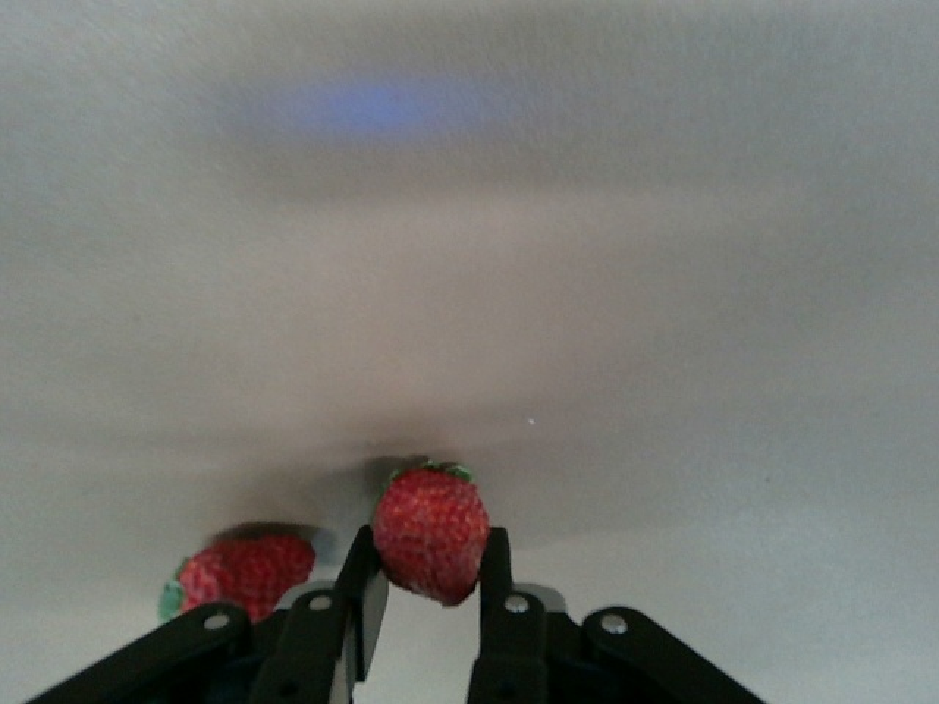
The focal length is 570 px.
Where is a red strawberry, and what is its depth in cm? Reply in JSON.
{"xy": [432, 521], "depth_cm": 13.8}
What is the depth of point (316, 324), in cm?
13.1
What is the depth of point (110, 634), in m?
0.176
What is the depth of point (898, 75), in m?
0.116
